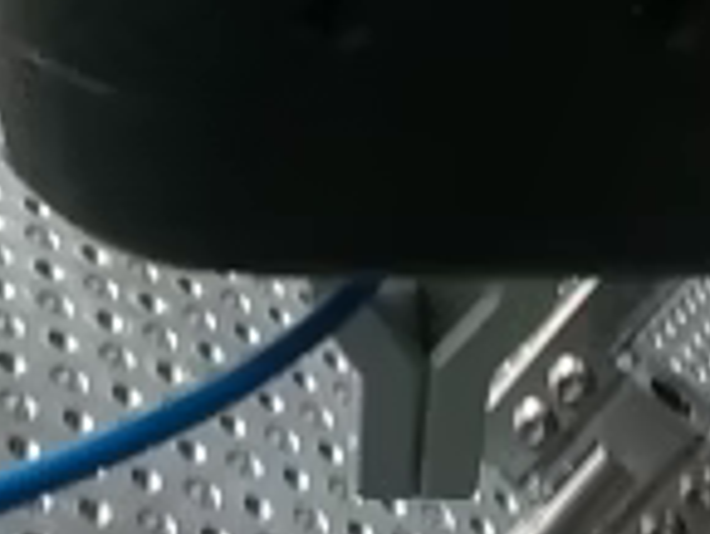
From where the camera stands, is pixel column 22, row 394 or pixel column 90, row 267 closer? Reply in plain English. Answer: Pixel column 22, row 394 is in front.
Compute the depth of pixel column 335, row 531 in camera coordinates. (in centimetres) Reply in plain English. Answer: Its depth is about 34 cm.
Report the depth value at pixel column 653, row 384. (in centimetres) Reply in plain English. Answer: About 17 cm from the camera.
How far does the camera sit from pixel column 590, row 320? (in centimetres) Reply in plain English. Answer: The camera is 17 cm from pixel column 590, row 320.
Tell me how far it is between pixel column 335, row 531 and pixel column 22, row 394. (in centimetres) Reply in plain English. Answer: Best guess: 8 cm.
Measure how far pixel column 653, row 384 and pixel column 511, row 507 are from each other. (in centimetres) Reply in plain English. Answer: The distance is about 22 cm.
